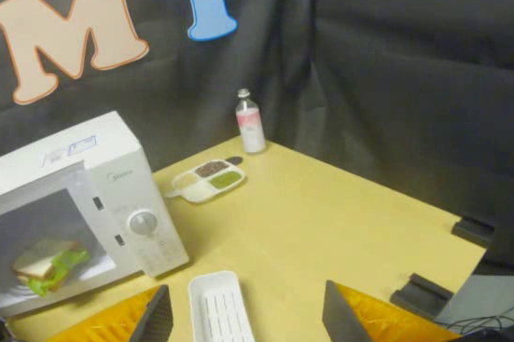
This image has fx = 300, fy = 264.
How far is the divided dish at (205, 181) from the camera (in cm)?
74.8
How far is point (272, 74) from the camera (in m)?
0.921
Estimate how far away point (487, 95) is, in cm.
61.6
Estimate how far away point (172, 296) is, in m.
0.427
